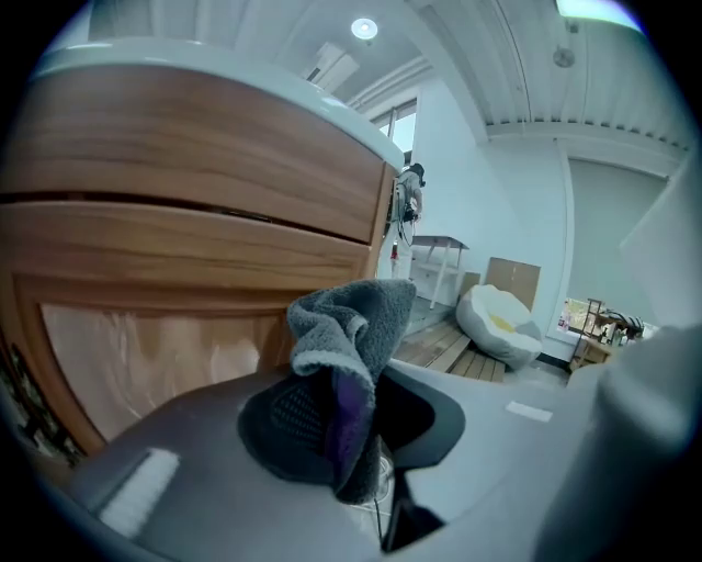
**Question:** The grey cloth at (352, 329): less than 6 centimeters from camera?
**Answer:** No.

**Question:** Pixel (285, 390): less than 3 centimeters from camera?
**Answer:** No.

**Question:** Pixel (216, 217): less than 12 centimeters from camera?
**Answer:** Yes.

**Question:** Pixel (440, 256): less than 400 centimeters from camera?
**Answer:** Yes.

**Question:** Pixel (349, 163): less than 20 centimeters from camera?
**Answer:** Yes.

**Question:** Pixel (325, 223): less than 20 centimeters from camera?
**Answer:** Yes.

